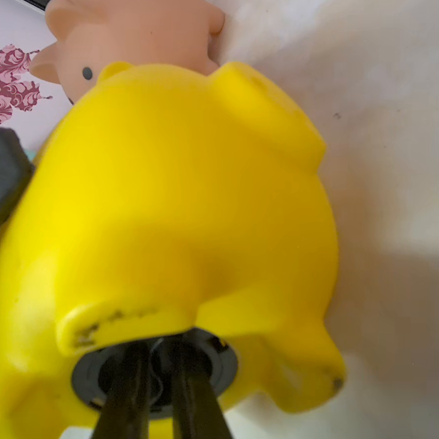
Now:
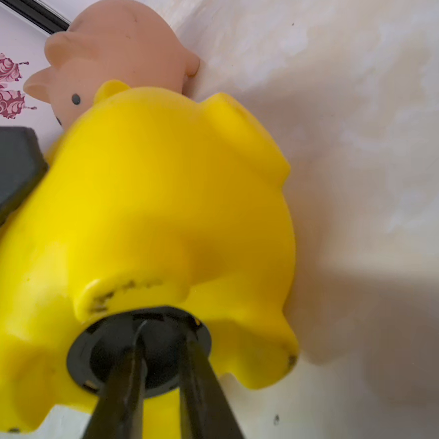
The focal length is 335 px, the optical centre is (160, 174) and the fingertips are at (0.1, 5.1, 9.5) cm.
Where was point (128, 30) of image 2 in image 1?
out of view
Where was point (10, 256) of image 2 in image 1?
[0, 275]
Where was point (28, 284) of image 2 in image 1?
[18, 306]
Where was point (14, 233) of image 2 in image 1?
[3, 249]
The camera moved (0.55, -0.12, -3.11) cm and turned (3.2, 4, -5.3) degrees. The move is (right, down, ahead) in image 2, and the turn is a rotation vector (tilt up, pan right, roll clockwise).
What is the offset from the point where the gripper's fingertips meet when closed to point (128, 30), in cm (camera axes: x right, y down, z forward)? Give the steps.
In image 1: out of view, so can't triangulate
Estimated depth ≈ 24.4 cm
Right of the camera ≈ -2.3 cm
Down from the camera ≈ -9.8 cm
From the fingertips = (right, down, depth) - fingertips = (-2.3, -9.8, 24.4) - (0.1, 5.1, 9.5) = (-2.4, -14.9, 14.9) cm
Would closing now pinch that exact spot? no
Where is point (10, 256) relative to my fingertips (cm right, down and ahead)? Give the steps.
In image 1: (0, 275)
Lens distortion: small
Without the rotation = (0, 275) rotated by (-3.2, -4, 5.3) degrees = (-43, 283)
Disparity in x = -43 - 10 = -53 px
Pixels from centre = -43 - 160 = -203 px
Depth = (focal length * move right - pixels from centre * move ahead) / disparity = (335 * 0.55 - (-203) * (-3.11)) / (-53) = (184.25 - 631.33) / (-53) = -447.08 / (-53) = 8.4 cm
Right of the camera ≈ -3.8 cm
Down from the camera ≈ 1.9 cm
From the fingertips = (right, down, depth) - fingertips = (-3.8, 1.9, 8.4) - (0.1, 5.1, 9.5) = (-3.9, -3.2, -1.1) cm
Would closing now pinch that exact spot? no
